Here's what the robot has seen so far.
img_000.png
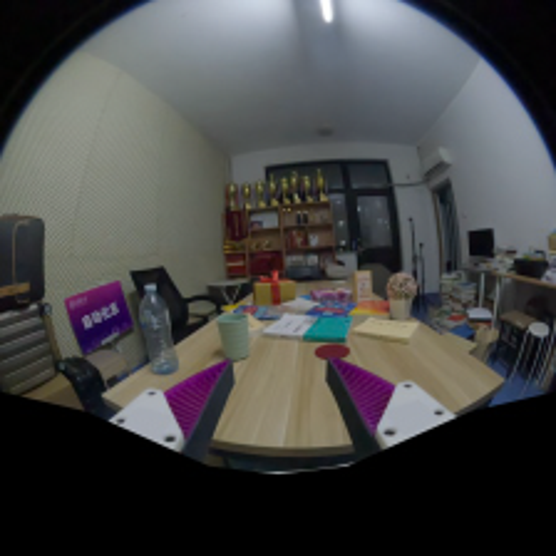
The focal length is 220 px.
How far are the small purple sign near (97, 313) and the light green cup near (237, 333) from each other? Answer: 1.40 metres
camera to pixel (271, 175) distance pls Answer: That's 3.67 metres.
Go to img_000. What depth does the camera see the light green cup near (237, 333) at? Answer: About 0.51 metres from the camera.
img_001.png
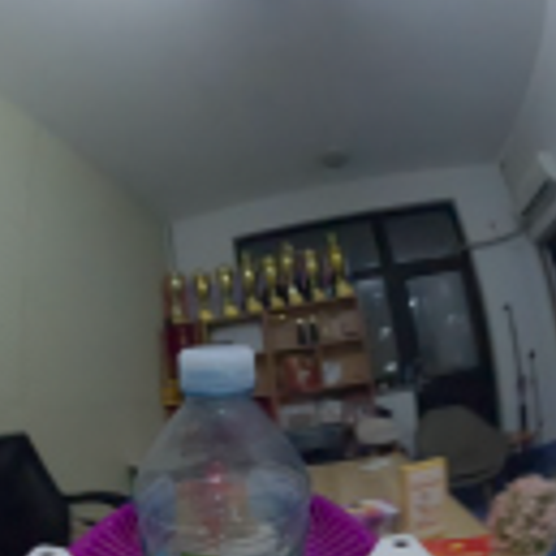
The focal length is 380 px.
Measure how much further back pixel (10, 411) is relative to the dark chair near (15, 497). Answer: About 0.43 metres further away.
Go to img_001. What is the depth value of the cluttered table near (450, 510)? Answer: It's roughly 0.59 metres from the lens.
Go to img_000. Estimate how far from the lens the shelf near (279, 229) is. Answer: About 3.57 metres from the camera.
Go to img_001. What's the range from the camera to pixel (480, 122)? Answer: Somewhere near 2.87 metres.
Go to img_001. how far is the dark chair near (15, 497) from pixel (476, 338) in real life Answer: I get 3.69 metres.
